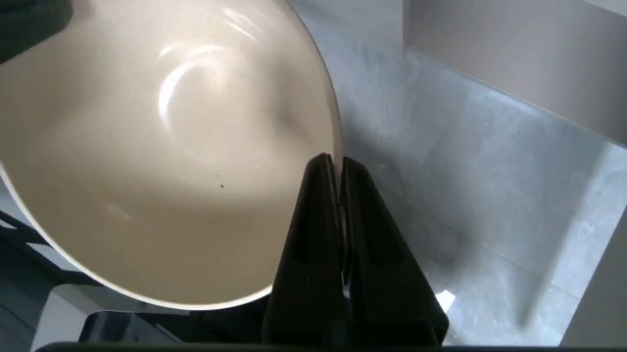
- Depth of pixel column 484, row 296 from the viewer? In inches, please.
- 25.6 in.
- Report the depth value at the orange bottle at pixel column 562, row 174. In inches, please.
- There isn't an orange bottle in this view.
- Point to a grey tiled floor.
- column 470, row 167
